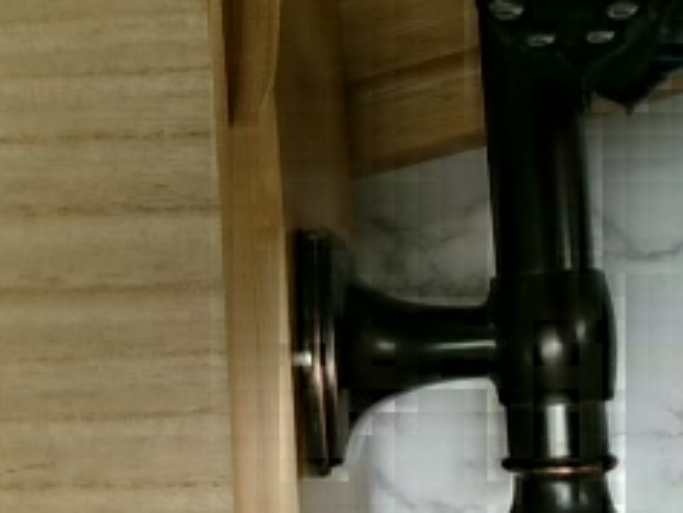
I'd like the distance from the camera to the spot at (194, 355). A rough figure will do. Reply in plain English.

Estimated at 27 cm.

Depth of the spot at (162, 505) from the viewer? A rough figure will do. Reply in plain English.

Its depth is about 26 cm.

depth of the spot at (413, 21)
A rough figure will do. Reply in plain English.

It's roughly 26 cm from the lens.

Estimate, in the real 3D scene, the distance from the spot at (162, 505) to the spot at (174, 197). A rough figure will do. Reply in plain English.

~9 cm

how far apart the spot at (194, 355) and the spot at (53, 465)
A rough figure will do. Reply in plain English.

~5 cm

